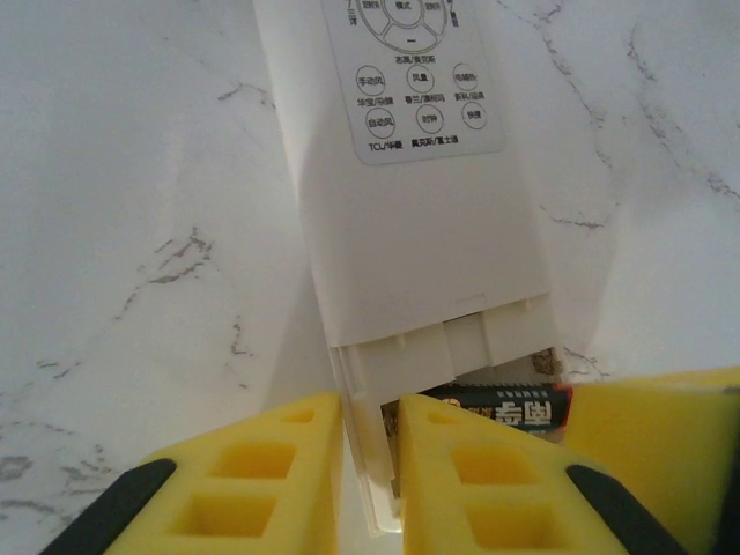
the white remote control at pixel (428, 266) lateral side relative to the gripper:
right
jaw tips to the white remote control at pixel (428, 266) forward along the gripper's pointing direction:
1.0 centimetres
